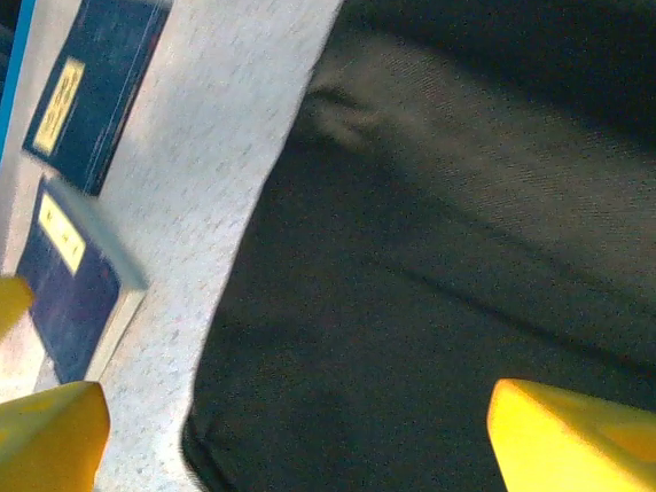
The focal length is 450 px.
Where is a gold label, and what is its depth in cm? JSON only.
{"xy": [45, 140], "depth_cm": 45.8}
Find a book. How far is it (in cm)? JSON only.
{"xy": [101, 63], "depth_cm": 42.6}
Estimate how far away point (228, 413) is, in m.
0.220
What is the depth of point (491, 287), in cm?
18.0
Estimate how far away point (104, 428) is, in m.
0.094
